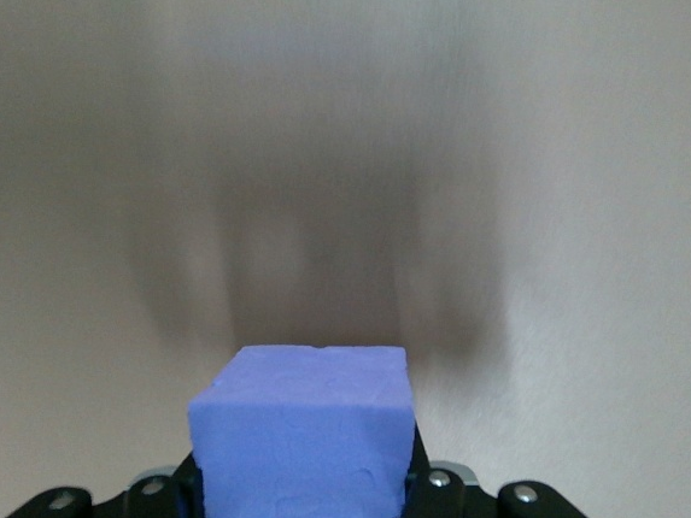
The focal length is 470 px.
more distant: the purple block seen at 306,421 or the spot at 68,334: the spot at 68,334
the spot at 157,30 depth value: 7.2 inches
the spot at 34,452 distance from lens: 8.0 inches
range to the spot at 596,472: 6.7 inches
